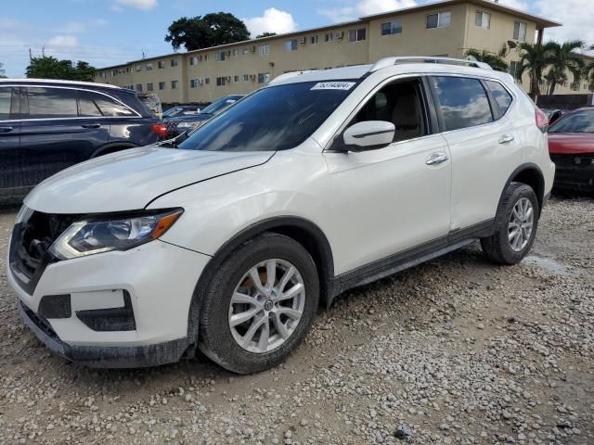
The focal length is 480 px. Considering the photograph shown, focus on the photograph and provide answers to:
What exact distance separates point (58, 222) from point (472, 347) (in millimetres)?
2529

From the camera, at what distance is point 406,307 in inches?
143

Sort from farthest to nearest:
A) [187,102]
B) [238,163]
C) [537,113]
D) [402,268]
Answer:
[187,102]
[537,113]
[402,268]
[238,163]

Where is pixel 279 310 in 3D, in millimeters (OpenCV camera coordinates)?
(-96, 492, 2711)

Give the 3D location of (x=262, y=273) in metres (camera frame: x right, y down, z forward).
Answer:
(-0.19, 0.28, 2.65)

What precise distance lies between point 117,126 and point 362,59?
30.4 m

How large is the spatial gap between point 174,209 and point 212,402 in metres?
1.03

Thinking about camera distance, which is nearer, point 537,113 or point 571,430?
point 571,430

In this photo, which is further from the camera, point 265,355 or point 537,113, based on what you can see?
point 537,113

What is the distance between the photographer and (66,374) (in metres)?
2.76

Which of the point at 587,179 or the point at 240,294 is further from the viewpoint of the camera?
the point at 587,179

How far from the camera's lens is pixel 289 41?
133ft

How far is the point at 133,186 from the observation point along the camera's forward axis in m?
2.42

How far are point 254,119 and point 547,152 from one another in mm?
2975

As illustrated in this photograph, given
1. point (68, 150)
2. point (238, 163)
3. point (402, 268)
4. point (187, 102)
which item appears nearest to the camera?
point (238, 163)

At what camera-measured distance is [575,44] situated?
1253 inches

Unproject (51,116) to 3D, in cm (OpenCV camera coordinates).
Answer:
(-339, -147, 668)

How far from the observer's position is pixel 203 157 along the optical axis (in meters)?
2.90

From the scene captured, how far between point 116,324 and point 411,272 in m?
2.78

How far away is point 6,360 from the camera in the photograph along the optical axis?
2914 millimetres

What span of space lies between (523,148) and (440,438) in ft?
9.75

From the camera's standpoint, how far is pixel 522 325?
3342mm

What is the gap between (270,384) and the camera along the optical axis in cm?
268
